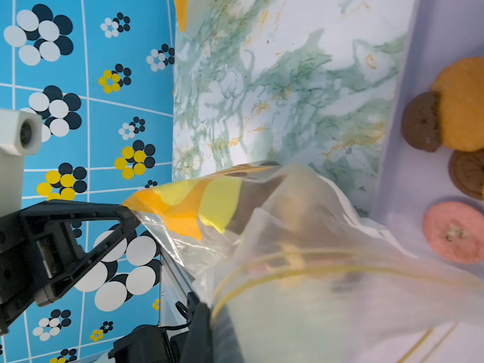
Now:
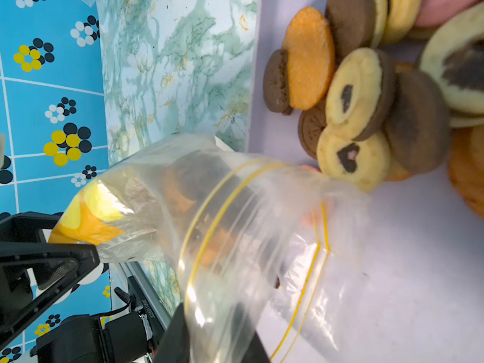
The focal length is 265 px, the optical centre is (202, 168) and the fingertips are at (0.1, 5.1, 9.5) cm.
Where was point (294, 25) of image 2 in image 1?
[453, 71]
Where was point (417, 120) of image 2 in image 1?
out of view
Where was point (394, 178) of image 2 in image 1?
out of view
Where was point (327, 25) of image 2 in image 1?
out of view
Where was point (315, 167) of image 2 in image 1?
[470, 204]
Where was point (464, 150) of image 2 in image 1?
out of view
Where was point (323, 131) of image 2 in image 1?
out of view
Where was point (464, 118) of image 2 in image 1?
out of view
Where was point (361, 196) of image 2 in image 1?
out of view
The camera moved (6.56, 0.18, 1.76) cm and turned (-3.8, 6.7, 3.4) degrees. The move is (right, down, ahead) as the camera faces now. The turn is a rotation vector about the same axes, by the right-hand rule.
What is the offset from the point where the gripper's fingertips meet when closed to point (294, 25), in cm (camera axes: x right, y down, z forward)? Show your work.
Same point in image 1: (453, 71)
Lens distortion: small
Corrected for the turn = (453, 71) rotated by (3.8, -6.7, -3.4) degrees = (399, 48)
Disparity in x = 399 - 294 = 105 px
Pixels from centre = 399 - 202 = 197 px
Depth = (focal length × move right - pixels from centre × move ahead) / disparity = (265 × 6.56 - 197 × 1.76) / 105 = (1738.4 - 346.72) / 105 = 1391.68 / 105 = 13.3 cm
Right of the camera ≈ 4.6 cm
Down from the camera ≈ -6.8 cm
Offset = (right, down, depth) - fingertips = (4.6, -6.8, 13.3) - (0.1, 5.1, 9.5) = (4.5, -11.9, 3.8) cm
Between the fingers? no
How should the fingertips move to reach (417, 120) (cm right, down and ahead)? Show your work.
Same point in image 1: out of view, so can't triangulate
Estimated depth ≈ 7.7 cm
Right of the camera = (x - centre x) × depth / focal length = (417 - 202) × 7.7 / 265 = 6.2 cm
Down from the camera = (y - centre y) × depth / focal length = (120 - 168) × 7.7 / 265 = -1.4 cm
Offset = (right, down, depth) - fingertips = (6.2, -1.4, 7.7) - (0.1, 5.1, 9.5) = (6.1, -6.5, -1.8) cm
Between the fingers? no
